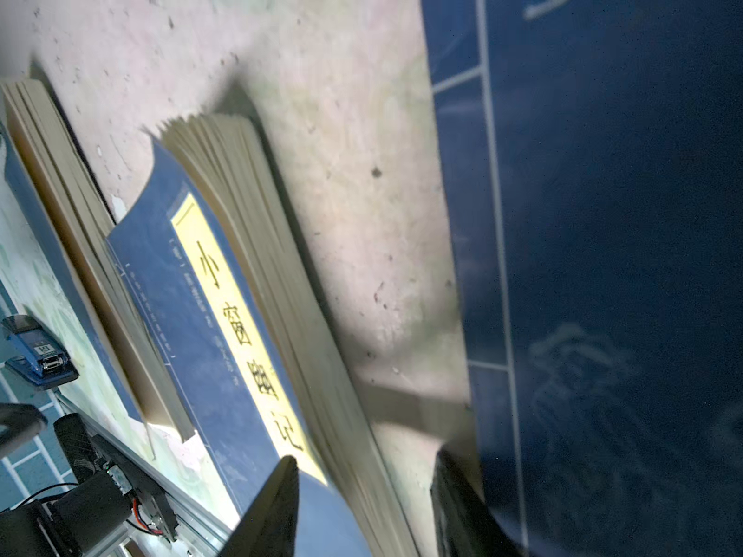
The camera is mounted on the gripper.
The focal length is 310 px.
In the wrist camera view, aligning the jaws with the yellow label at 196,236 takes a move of 47 millimetres to the left and 59 millimetres up.
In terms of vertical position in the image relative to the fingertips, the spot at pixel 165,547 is further down.
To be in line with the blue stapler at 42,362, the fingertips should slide 349 millimetres to the left.
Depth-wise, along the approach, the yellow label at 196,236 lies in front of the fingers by 29 millimetres.
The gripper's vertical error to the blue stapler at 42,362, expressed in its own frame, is 135 millimetres down.
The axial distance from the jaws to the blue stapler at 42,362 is 219 millimetres.
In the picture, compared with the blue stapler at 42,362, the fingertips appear lower.
